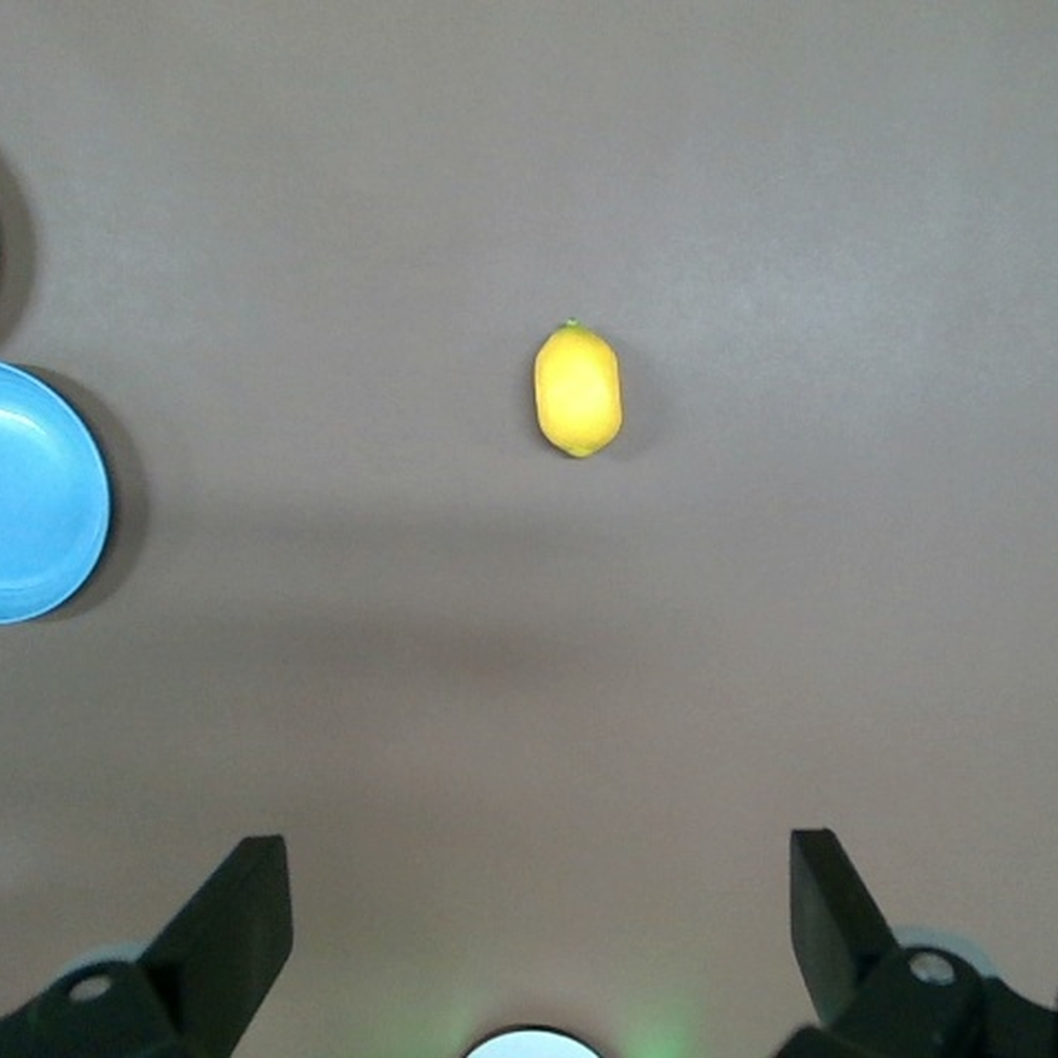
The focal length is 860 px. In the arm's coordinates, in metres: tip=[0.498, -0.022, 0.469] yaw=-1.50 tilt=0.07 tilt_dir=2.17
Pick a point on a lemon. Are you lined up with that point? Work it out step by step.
Lemon: pixel (576, 364)
Spot straight below the gripper: (616, 516)
Error right in the picture ~ -0.023 m
Error up in the picture ~ 0.107 m
Picture right, in the arm's axes = (cos(yaw), sin(yaw)) = (cos(-1.50), sin(-1.50)) = (0.071, -0.997)
Picture up, in the arm's axes = (-sin(yaw), cos(yaw)) = (0.997, 0.071)
Move = error right * picture right + error up * picture up = -0.023 * (0.071, -0.997) + 0.107 * (0.997, 0.071) = (0.105, 0.031) m
Target = tip + move = (0.498, -0.022) + (0.105, 0.031) = (0.603, 0.009) m
Distance to move = sqrt(0.105**2 + 0.031**2) = 0.109 m
Lined up (within 0.02 m)? 0.109 >= 0.02, so no
